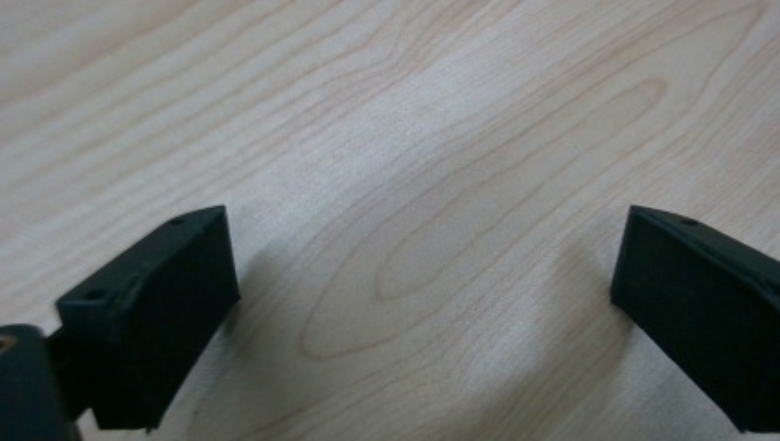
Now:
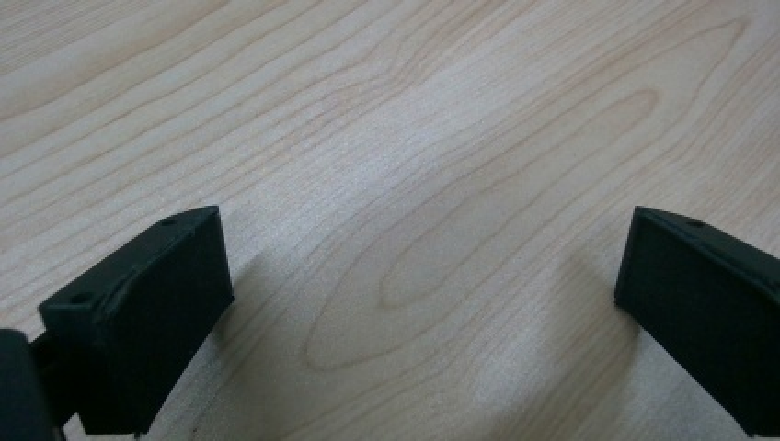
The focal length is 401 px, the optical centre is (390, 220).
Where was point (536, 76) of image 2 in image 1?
[540, 64]
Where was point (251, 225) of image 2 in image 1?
[249, 214]
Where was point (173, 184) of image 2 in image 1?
[173, 172]
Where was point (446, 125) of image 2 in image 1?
[446, 115]
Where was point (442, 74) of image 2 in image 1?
[444, 61]
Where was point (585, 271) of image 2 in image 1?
[580, 266]
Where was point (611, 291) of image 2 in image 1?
[606, 287]
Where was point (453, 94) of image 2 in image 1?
[455, 82]
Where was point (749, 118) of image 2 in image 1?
[758, 111]
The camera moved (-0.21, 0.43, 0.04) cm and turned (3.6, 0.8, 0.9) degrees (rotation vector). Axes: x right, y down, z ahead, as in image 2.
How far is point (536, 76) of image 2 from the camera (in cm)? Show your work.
Same point in image 1: (540, 64)
Lens distortion: small
With the camera's turn undone = (540, 64) rotated by (-3.6, -0.8, -0.9) degrees = (528, 91)
Parallax in y = 91 - 76 = 15 px
Pixels from centre = 91 - 220 = -129 px
Depth = (focal length * move down - pixels from centre * move ahead) / parallax = (401 * 0.43 - (-129) * 0.04) / 15 = (172.43 - (-5.16)) / 15 = 177.59 / 15 = 11.8 cm
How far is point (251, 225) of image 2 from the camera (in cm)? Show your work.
Same point in image 1: (249, 214)
Lens distortion: small
With the camera's turn undone = (249, 214) rotated by (-3.6, -0.8, -0.9) degrees = (243, 242)
Parallax in y = 242 - 225 = 17 px
Pixels from centre = 242 - 220 = 22 px
Depth = (focal length * move down - pixels from centre * move ahead) / parallax = (401 * 0.43 - 22 * 0.04) / 17 = (172.43 - 0.88) / 17 = 171.55 / 17 = 10.1 cm
